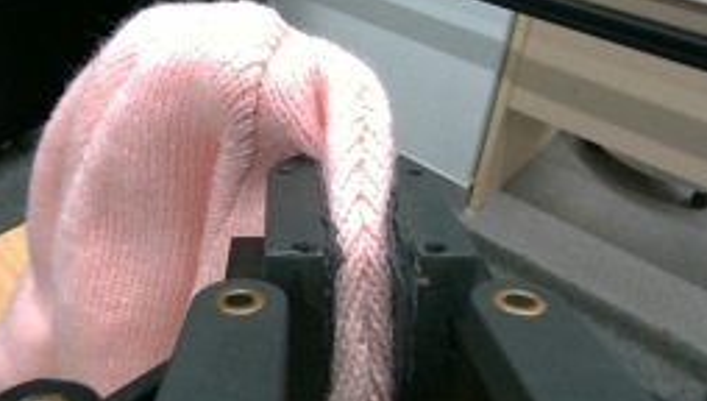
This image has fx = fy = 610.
camera range to pixel (666,224): 1.68 m
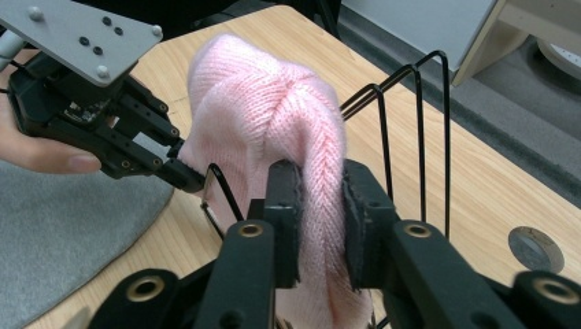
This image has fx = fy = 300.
camera range to the round metal disc at (536,250): 0.30 m
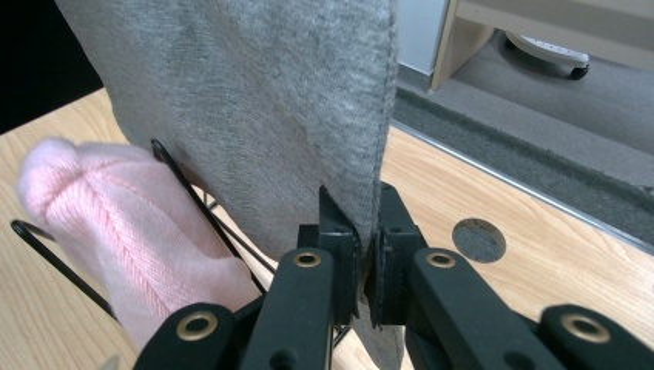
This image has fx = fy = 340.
camera range to pixel (627,185): 1.09 m
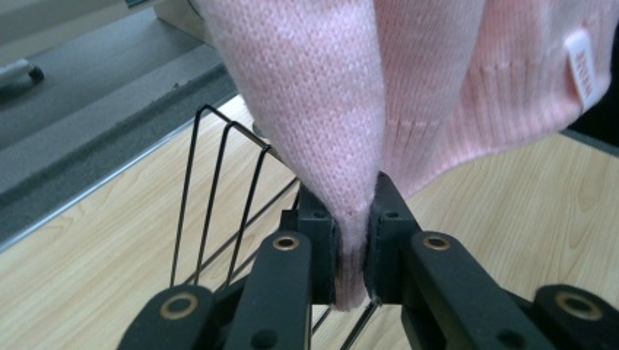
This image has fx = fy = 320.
camera range to pixel (602,168): 0.41 m
